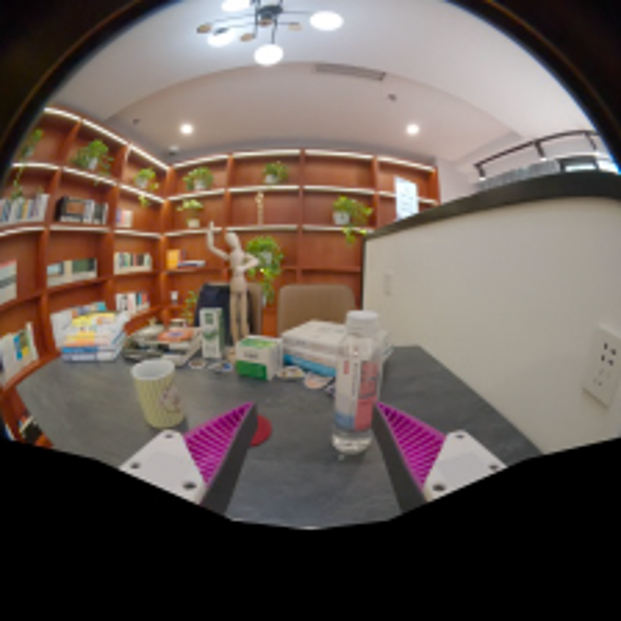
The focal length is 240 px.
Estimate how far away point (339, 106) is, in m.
1.451
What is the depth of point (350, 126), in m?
1.758
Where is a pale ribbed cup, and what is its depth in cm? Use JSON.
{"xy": [153, 381], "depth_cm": 29.8}
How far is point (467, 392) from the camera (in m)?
0.430
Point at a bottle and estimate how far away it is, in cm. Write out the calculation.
Location: (359, 361)
Opposite edges: (335, 381), (377, 383)
Size in pixels = √((377 - 335)² + (383 - 381)²) = 42 px
True size ≈ 5.2 cm
Distance = focal length · true size / size in pixels = 240 · 5.2 / 42 = 29.7 cm
